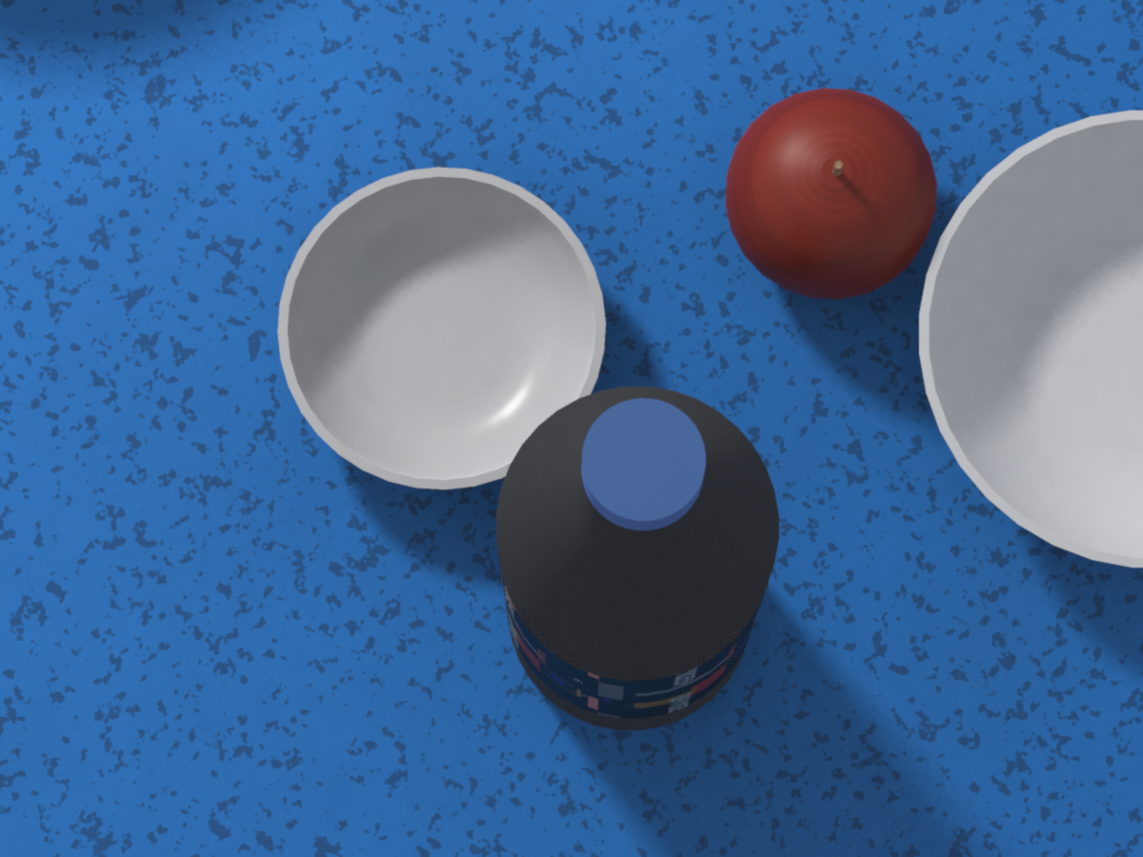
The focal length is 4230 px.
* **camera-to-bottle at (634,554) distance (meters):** 1.07
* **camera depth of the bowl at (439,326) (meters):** 1.33
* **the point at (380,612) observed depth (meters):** 1.32
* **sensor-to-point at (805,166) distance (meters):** 1.28
